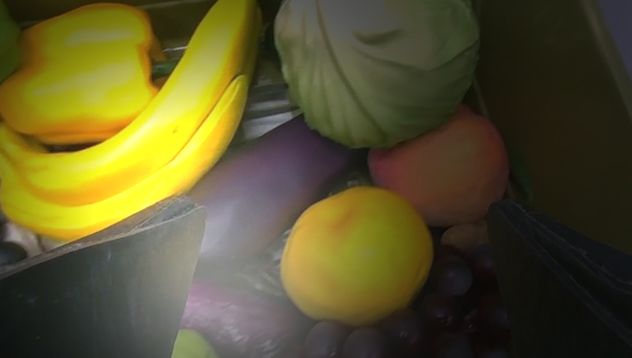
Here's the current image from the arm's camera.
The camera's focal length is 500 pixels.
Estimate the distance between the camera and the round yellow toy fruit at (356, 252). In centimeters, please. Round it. Around 23 centimeters.
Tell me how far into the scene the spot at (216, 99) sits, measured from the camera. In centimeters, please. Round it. Around 26 centimeters.
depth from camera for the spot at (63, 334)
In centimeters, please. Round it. Around 8 centimeters.
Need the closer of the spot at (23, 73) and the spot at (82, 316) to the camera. The spot at (82, 316).
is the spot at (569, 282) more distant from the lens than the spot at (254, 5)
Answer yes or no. No.
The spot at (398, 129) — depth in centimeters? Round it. Around 23 centimeters.
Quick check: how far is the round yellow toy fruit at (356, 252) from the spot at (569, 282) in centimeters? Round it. Around 14 centimeters.
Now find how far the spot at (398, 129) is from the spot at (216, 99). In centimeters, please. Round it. Around 9 centimeters.
